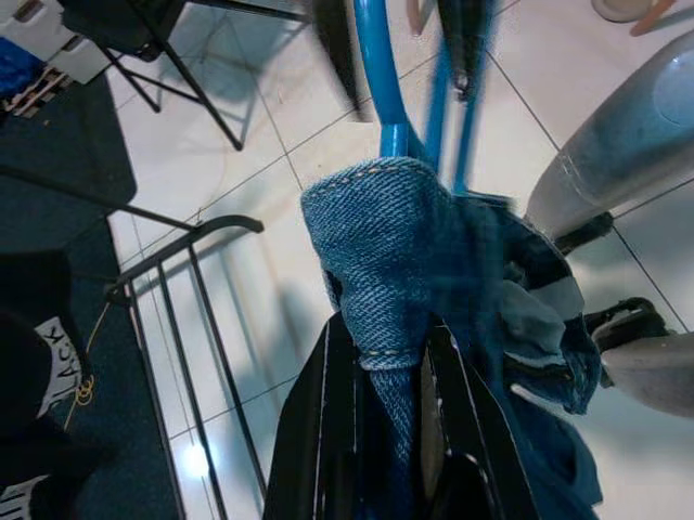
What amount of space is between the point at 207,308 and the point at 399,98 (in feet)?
3.465

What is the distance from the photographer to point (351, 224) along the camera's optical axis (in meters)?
0.078

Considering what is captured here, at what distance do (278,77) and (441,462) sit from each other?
3.953ft

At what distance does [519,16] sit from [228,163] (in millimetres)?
752

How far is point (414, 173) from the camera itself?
7.6cm

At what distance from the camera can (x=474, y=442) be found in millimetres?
67

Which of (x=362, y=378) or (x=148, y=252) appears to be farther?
(x=148, y=252)

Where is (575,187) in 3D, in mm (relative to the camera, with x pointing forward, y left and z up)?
(398, -203, 64)

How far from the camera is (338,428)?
0.228 feet

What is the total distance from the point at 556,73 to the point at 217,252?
33.30 inches

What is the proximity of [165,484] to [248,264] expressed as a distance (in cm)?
54.3

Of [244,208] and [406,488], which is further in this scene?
[244,208]

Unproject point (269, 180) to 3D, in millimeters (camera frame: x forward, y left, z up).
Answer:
(1085, 194, 192)

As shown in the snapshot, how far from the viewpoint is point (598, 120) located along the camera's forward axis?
0.333m

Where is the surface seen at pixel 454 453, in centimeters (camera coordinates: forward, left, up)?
(6.5, -1.6, -2.9)

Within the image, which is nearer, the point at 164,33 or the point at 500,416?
the point at 500,416

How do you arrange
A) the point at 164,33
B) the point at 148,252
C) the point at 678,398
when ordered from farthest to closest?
the point at 148,252 > the point at 164,33 > the point at 678,398

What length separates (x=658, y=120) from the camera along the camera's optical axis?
0.910 ft

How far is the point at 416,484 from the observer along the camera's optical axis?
7.8 cm

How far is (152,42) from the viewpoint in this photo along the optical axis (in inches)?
33.68

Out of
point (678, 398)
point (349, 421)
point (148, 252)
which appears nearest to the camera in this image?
point (349, 421)

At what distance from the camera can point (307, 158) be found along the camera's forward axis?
104.9 centimetres
